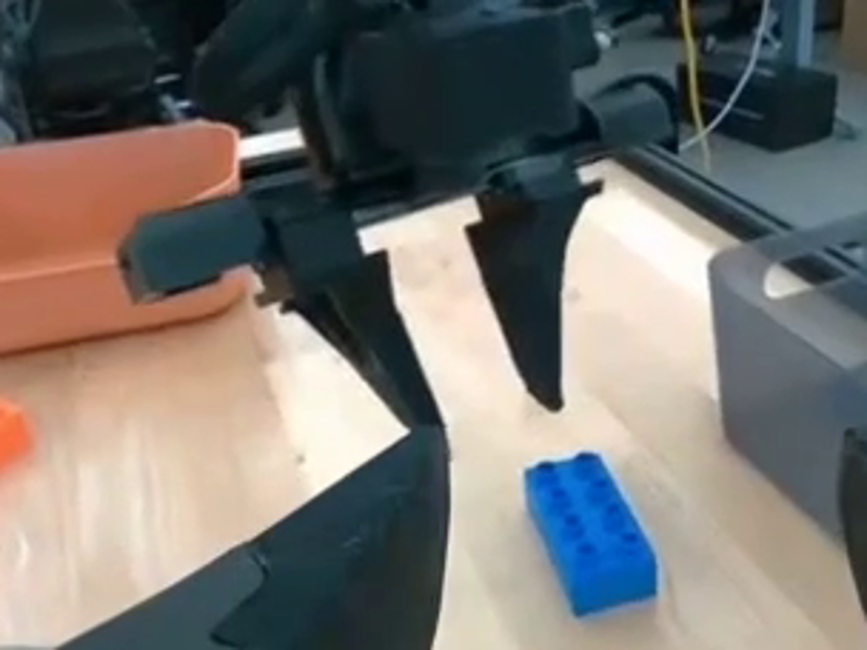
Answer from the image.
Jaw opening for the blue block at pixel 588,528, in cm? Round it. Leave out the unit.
3
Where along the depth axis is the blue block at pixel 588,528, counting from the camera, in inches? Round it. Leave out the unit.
13
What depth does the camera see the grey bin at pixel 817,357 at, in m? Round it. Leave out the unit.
0.32
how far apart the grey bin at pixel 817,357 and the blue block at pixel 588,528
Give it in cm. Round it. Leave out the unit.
10
